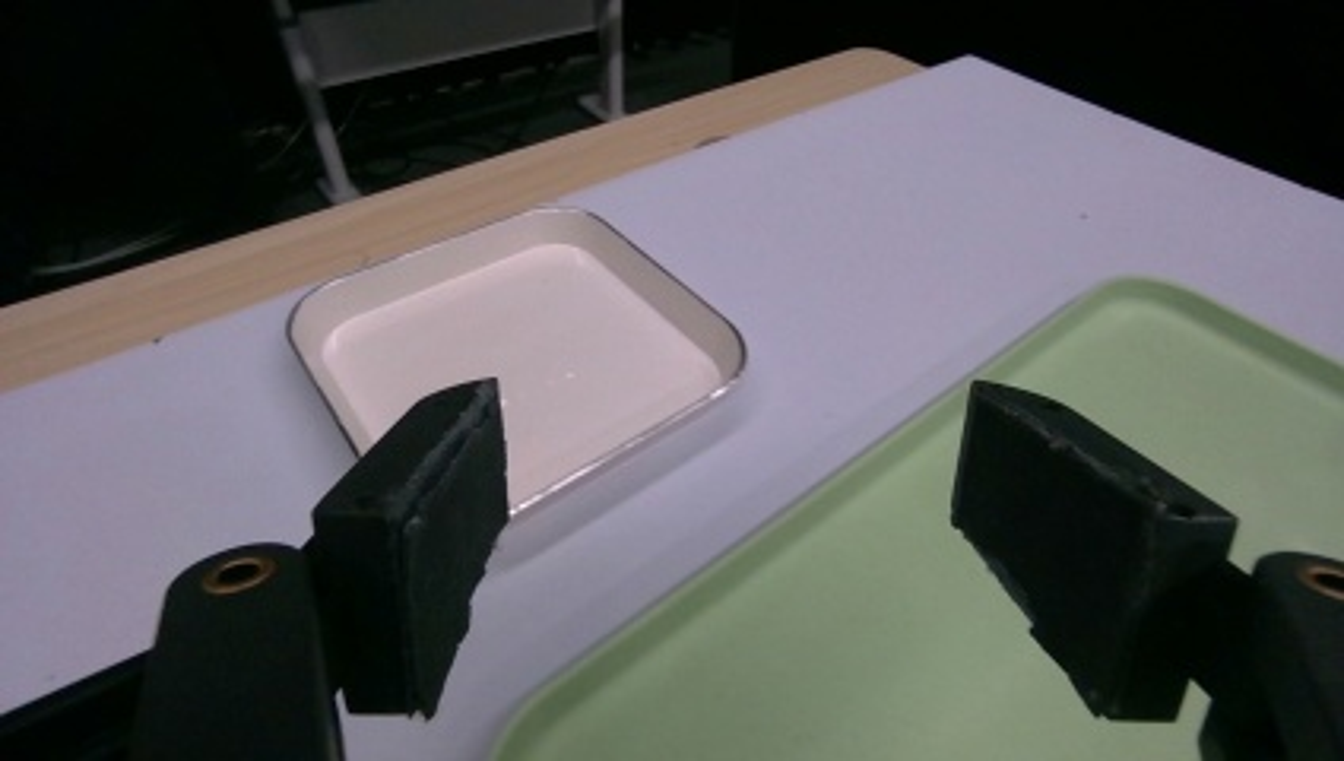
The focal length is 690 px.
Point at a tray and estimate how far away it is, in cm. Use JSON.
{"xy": [534, 305], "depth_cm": 32.8}
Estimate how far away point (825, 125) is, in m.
0.468
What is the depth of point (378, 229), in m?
0.400
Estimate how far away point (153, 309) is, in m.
0.343
